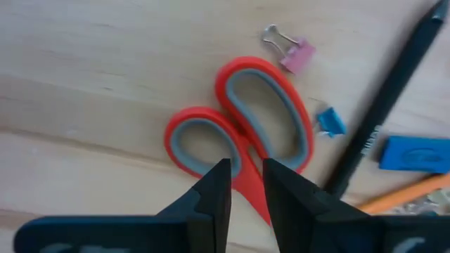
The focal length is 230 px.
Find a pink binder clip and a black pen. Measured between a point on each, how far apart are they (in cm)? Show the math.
Pink binder clip: at (291, 48), depth ≈ 11.5 cm
Black pen: at (382, 120), depth ≈ 12.5 cm
Gap in the image plane ≈ 6.4 cm
Depth gap = 12.5 - 11.5 = 1.0 cm
Straight-line distance = sqrt(gap in the image plane^2 + depth gap^2) = sqrt(6.4^2 + 1.0^2) = 6.5 cm
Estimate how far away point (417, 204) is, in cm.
15.4
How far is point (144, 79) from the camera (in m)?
0.12
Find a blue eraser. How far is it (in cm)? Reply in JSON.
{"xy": [415, 152], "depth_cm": 13.3}
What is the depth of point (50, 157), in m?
0.13
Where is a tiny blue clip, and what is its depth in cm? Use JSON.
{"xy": [330, 123], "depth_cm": 12.8}
